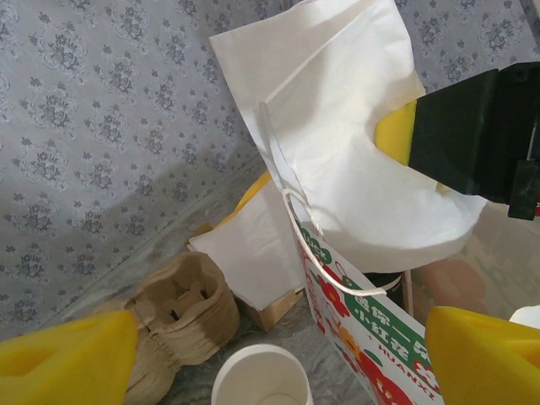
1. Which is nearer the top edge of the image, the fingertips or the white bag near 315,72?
the white bag near 315,72
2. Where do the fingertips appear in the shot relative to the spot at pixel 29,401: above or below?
above
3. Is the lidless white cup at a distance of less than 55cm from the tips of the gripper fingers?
yes
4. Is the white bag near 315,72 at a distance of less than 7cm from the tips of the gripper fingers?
no
